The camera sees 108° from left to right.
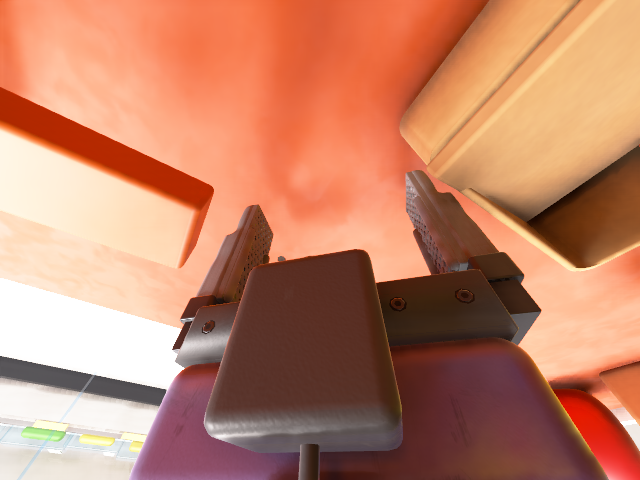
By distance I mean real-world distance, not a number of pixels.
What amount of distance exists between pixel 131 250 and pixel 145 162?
2.9 centimetres

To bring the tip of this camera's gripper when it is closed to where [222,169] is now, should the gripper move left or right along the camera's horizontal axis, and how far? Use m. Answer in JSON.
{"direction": "left", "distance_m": 0.078}

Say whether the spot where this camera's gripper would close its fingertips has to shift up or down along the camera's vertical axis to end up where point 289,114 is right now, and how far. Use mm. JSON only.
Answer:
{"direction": "up", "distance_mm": 54}

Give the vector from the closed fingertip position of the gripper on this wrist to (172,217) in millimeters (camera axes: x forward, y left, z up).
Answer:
(-92, 50, -16)

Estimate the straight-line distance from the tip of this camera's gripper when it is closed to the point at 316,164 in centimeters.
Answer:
3.2

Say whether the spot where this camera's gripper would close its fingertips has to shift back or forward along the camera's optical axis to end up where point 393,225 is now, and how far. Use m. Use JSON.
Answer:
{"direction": "forward", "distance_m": 0.034}

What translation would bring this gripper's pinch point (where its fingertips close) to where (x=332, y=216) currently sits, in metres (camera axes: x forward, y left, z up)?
(0.030, -0.002, -0.004)

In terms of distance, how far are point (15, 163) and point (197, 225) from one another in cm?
4.1

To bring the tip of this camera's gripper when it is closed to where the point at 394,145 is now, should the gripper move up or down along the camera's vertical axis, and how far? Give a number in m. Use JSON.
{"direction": "up", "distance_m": 0.039}

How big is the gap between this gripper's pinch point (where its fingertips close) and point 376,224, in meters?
0.052

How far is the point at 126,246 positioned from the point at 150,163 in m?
0.028

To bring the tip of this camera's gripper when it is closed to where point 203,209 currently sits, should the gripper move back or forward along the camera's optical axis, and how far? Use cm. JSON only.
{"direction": "back", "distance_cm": 8.8}

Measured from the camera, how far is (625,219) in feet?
0.419

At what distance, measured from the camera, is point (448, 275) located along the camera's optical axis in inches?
2.72

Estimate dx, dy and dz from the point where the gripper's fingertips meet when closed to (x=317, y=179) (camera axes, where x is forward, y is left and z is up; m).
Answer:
(0.010, 0.010, 0.021)

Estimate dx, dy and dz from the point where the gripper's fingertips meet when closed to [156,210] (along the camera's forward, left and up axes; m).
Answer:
(-0.093, 0.053, -0.014)

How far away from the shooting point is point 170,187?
0.063m

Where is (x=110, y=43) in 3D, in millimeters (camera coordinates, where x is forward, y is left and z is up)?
(122, 110, 103)

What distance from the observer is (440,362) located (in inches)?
2.06

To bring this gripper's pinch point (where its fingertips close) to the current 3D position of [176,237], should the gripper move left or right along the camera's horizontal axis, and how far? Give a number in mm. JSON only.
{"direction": "left", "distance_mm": 52}
